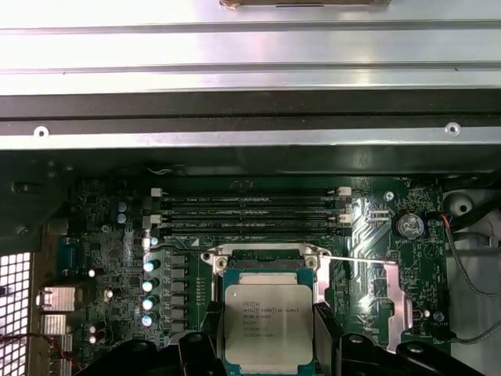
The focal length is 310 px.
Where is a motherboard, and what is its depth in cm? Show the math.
Position in the image: (149, 240)
Edge pixels: (55, 276), (445, 276)
Size in the image = 445 - 55 = 390 px
True size ~ 30.5 cm
Distance = focal length * true size / size in the image = 310 * 30.5 / 390 = 24.2 cm
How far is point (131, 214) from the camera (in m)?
0.25
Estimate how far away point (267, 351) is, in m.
0.15
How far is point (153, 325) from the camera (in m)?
0.24
